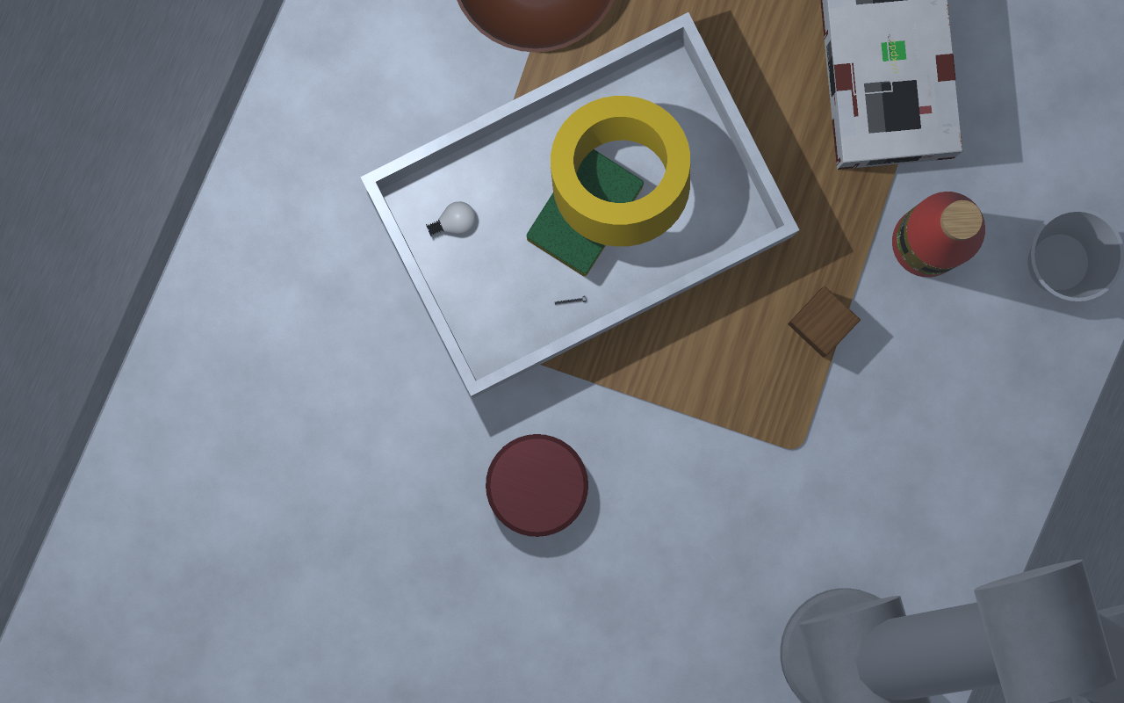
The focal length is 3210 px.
Query: Tell me the distance from the camera to the cube located at (824, 322). A rough figure will do.
Result: 265cm
Query: What's the distance between the bulb located at (454, 220) and pixel (666, 52)? A rough figure will do.
Result: 23cm
Query: distance from camera to pixel (570, 76)? A rough figure will do.
Result: 262cm
Query: How far does the can located at (536, 485) lie from the point of view of this shot? A rough figure will do.
Result: 265cm
